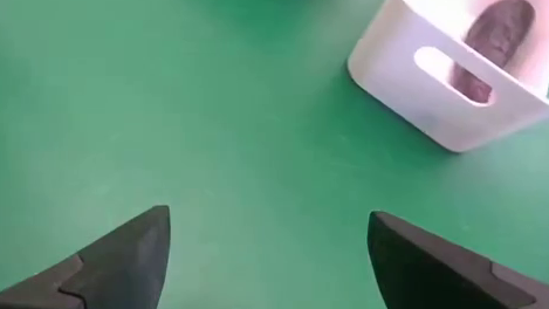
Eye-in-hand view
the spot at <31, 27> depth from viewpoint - 9.3 in
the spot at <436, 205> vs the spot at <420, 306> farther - the spot at <436, 205>
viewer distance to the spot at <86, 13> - 10.0 in
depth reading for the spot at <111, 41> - 9.9 in
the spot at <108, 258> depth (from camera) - 2.7 in
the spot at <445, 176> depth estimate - 11.7 in
